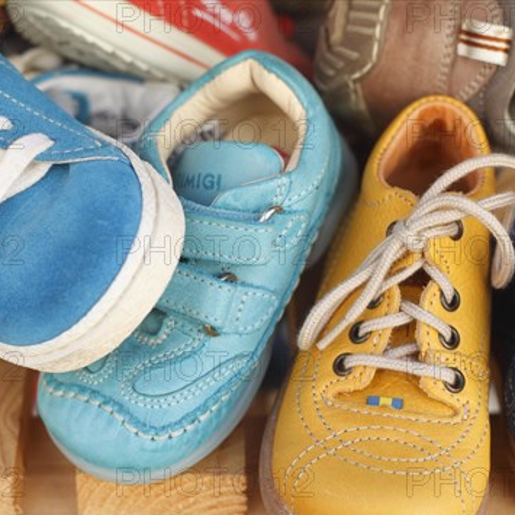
<question>Camera-to-turquoise shoe at (221, 274) range?</question>
<answer>47.8cm</answer>
<question>what is distance of the yellow shoe at (401, 359) to the camera</question>
<answer>47.3cm</answer>
<question>hey which is further back, pixel (166, 50) or pixel (225, 350)</question>
<answer>pixel (166, 50)</answer>
